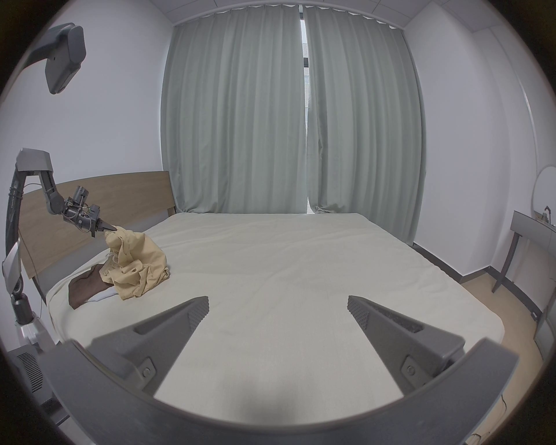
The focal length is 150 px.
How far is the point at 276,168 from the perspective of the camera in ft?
4.421

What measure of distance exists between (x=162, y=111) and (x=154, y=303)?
5.974 feet

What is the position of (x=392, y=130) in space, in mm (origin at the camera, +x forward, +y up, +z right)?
(1121, 919, 1145)

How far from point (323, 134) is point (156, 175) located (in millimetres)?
1634

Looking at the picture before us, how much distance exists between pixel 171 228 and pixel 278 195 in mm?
1000

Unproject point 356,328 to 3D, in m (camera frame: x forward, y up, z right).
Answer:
(0.311, -0.273, 0.206)

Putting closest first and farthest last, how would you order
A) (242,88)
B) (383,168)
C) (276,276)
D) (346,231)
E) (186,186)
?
(276,276)
(346,231)
(242,88)
(383,168)
(186,186)

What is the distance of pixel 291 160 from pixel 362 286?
3.909ft

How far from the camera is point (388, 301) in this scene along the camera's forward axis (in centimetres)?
37.7

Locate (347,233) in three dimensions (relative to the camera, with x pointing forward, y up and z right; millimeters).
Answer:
(935, -72, 464)

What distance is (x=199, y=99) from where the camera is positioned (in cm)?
112.1

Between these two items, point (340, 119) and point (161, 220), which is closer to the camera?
point (340, 119)

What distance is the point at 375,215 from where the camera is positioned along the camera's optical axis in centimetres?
140.8

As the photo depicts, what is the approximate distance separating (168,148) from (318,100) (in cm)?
155.2

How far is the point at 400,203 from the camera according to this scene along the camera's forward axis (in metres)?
1.346

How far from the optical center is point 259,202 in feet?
4.856

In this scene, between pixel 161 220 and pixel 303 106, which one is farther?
pixel 161 220

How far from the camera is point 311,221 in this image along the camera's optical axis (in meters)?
1.191

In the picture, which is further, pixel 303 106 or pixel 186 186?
pixel 186 186

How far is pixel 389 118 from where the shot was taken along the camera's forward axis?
1.086 m

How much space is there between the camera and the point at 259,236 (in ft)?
3.013

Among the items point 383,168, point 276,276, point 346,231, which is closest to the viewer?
point 276,276

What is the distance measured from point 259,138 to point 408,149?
1536 mm
